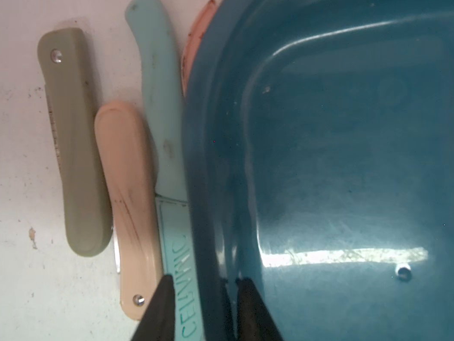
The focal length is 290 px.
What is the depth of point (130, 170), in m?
0.126
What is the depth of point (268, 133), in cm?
12.4
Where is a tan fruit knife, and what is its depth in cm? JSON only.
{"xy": [122, 134], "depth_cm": 12.5}
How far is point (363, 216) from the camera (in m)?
0.125
